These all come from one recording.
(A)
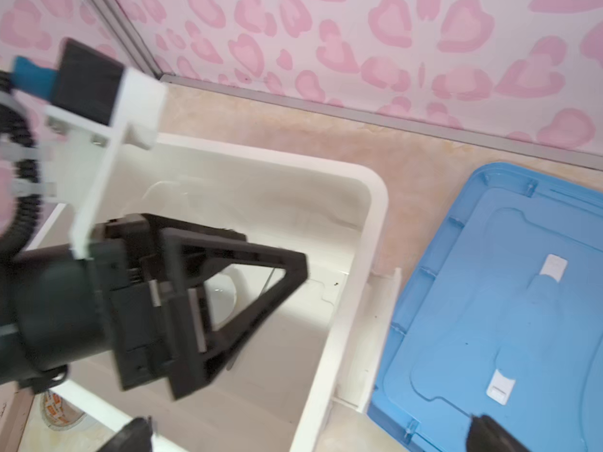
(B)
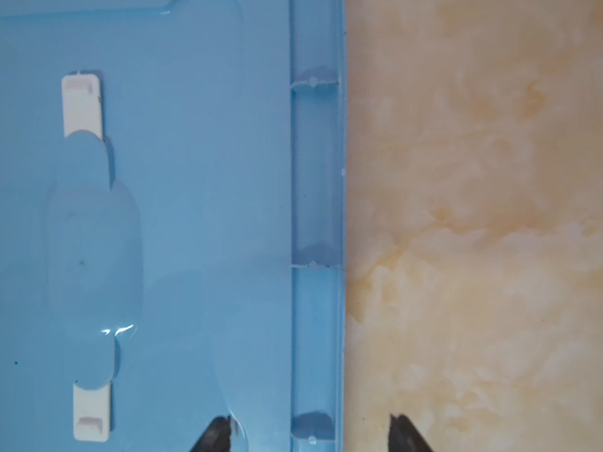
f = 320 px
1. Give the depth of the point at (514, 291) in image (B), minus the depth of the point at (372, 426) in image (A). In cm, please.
-18.1
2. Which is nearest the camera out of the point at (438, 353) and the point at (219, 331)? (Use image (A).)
point at (219, 331)
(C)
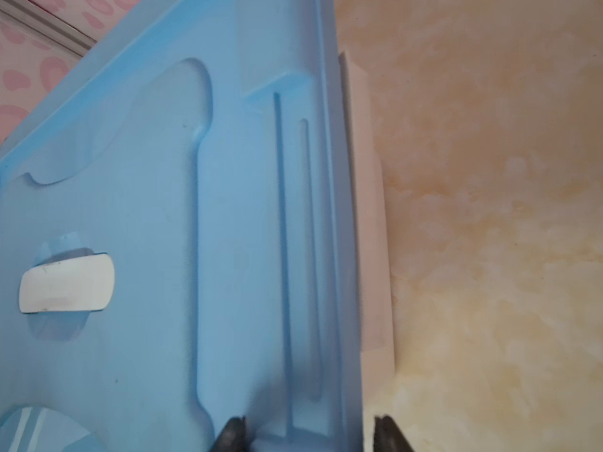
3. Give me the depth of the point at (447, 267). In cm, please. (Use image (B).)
14.7
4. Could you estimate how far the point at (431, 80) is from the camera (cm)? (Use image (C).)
26.8
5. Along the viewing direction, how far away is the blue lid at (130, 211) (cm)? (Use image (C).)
14.6
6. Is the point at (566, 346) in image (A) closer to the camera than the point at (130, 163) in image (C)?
No.
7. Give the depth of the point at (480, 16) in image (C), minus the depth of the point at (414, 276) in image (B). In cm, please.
10.6
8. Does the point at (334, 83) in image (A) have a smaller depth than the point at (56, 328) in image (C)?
No.
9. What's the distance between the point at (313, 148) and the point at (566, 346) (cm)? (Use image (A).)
39.6
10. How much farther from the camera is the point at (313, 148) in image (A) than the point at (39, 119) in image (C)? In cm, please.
29.6
